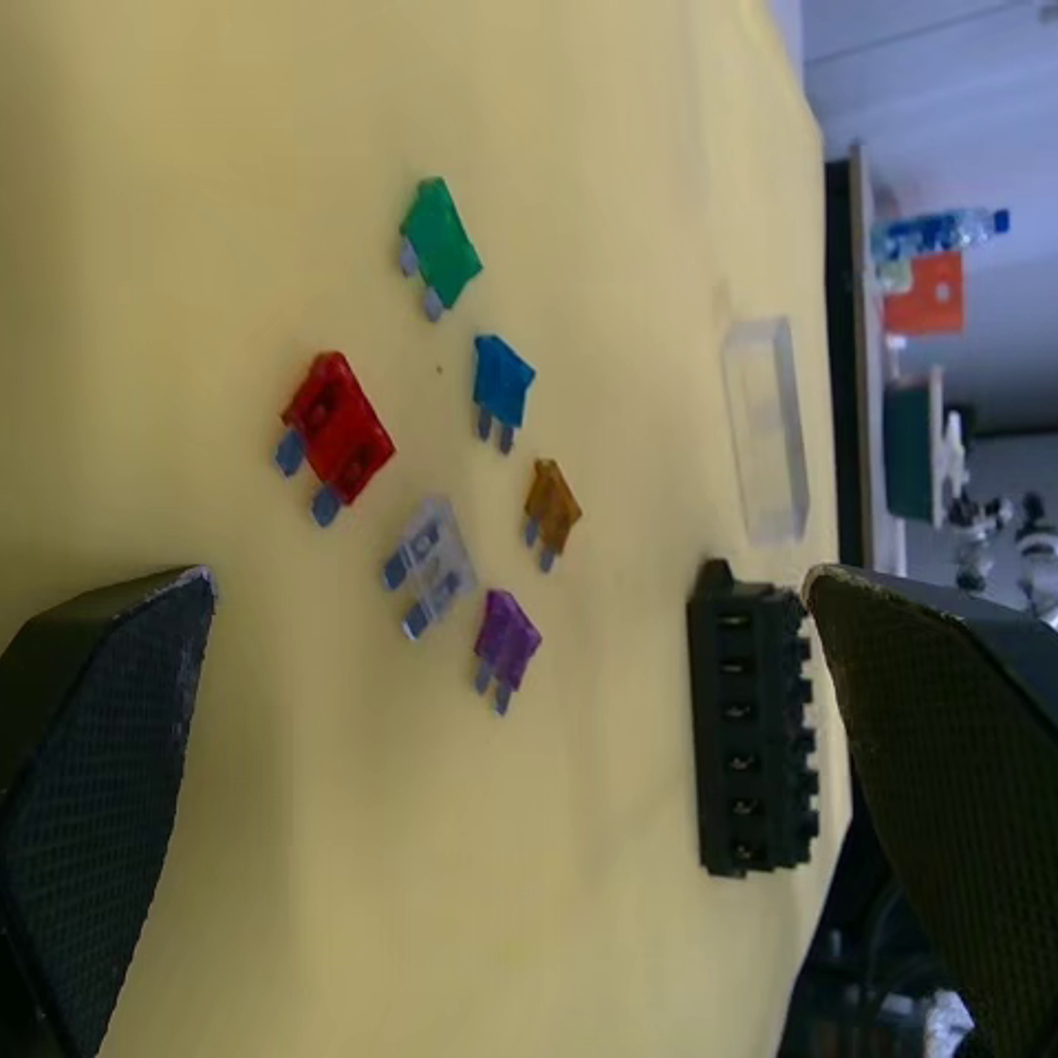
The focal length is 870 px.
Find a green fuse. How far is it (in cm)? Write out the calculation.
Location: (437, 247)
Edge pixels: (413, 204), (456, 299)
Size in pixels = sqrt((456 - 413)**2 + (299 - 204)**2) = 104 px
True size ~ 1.8 cm
Depth = focal length * true size / size in pixels = 870 * 1.8 / 104 = 15.1 cm
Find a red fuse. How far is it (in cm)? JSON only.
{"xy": [338, 435], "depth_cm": 12.0}
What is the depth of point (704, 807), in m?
0.286
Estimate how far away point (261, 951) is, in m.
0.105
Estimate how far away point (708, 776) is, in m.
0.284
